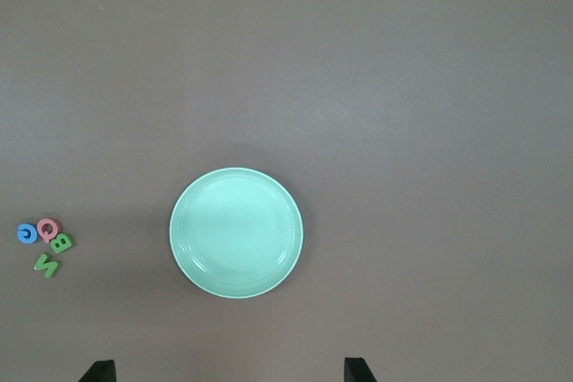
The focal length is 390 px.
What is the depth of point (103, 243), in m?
0.61
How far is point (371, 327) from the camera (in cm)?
61.8
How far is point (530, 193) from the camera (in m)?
0.57
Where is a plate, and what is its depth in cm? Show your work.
Position in the image: (237, 222)
Opposite edges: (170, 232), (302, 232)
Apparent size = 302 - 170 = 132 px
Actual size ≈ 19.7 cm
Distance from the camera = focal length * actual size / apparent size = 390 * 19.7 / 132 = 58.2 cm
